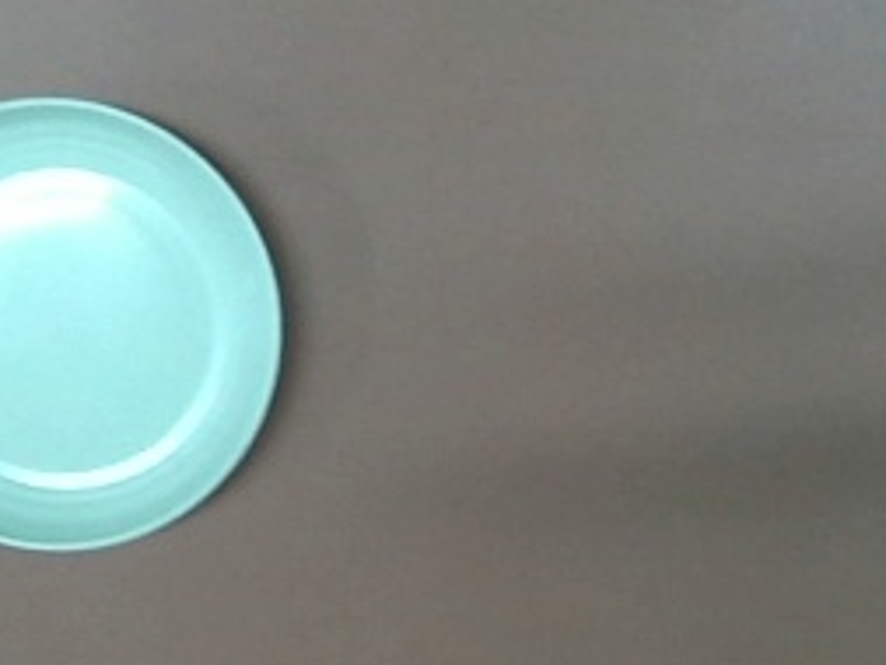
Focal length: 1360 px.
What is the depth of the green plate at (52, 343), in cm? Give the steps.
Real span ≈ 20.0 cm
Endpoints: (52, 99), (52, 551)
Apparent span = 551 - 99 = 452 px
Distance from the camera = focal length × real span / apparent span = 1360 × 20.0 / 452 = 60.2 cm
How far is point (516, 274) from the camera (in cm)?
61.3
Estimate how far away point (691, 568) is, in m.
0.63
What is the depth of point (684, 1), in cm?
59.5
